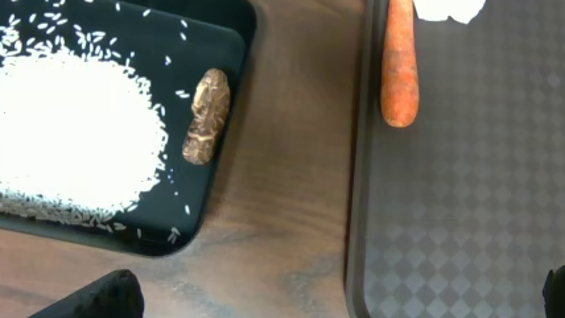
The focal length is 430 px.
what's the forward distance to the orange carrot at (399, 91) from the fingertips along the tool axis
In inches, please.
9.0 in forward.
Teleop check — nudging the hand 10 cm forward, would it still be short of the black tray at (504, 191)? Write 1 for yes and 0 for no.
1
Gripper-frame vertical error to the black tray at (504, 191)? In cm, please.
The TCP, moving up or down in gripper coordinates to center on the black tray at (504, 191), needs to go 11.6 cm down.
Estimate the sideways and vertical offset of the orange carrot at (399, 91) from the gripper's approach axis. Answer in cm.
It's 4.0 cm to the right and 3.6 cm down in the gripper's frame.
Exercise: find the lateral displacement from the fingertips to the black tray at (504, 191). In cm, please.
Best guess: 12.8 cm to the right.
